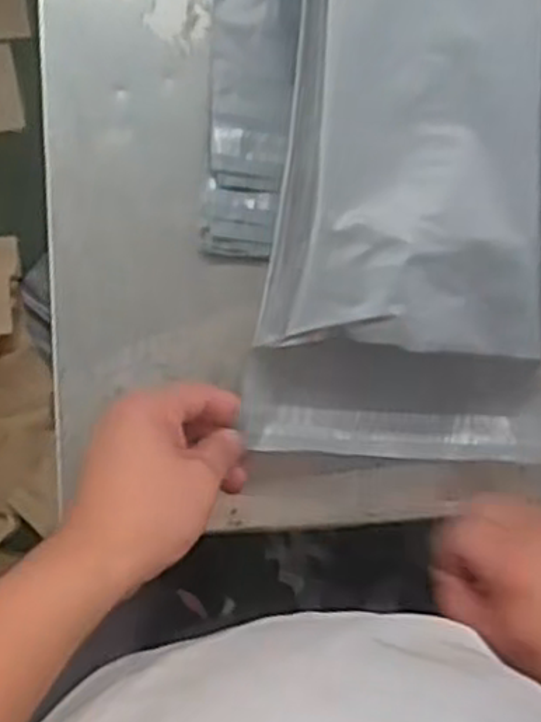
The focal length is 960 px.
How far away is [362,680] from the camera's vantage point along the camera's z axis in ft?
1.22

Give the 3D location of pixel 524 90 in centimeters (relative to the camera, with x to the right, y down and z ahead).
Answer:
(14.5, -15.4, 54.8)

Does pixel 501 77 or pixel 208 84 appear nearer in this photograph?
pixel 501 77

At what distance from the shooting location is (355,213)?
0.53 meters

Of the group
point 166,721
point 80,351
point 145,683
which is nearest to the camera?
point 166,721

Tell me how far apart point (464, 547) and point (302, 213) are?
0.728 ft

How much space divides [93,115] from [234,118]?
91 mm

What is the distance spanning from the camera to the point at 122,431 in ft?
1.63

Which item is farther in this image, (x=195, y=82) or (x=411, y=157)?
(x=195, y=82)

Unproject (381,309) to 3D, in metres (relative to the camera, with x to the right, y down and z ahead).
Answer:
(0.061, -0.029, 0.529)

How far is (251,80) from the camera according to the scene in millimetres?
620

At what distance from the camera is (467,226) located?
0.54 metres

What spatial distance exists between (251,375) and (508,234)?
0.17 meters

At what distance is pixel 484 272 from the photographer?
0.54 m

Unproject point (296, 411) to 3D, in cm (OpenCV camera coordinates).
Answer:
(1.7, 3.2, 61.1)

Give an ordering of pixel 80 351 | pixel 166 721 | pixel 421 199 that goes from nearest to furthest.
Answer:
pixel 166 721, pixel 421 199, pixel 80 351

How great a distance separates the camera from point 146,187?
0.62 meters

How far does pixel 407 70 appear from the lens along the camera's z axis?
53.8 centimetres

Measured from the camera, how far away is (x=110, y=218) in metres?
0.62

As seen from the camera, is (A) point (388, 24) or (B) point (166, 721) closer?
(B) point (166, 721)

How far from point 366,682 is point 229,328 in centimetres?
29.8

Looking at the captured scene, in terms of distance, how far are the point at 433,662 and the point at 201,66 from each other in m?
0.40

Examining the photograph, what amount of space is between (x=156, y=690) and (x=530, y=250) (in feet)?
1.03
